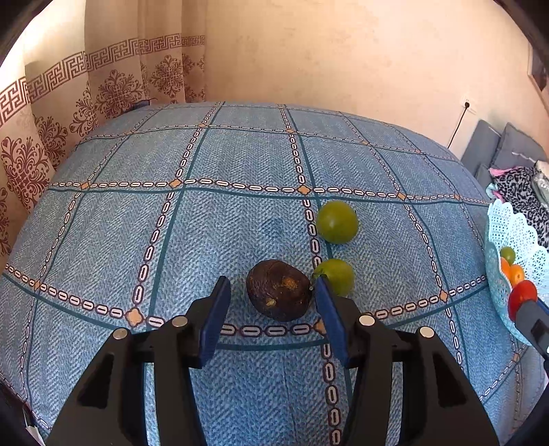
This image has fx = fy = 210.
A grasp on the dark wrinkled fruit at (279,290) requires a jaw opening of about 4.0 cm.
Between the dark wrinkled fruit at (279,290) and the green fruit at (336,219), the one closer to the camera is the dark wrinkled fruit.
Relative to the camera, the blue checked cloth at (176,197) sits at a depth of 17.7 cm.
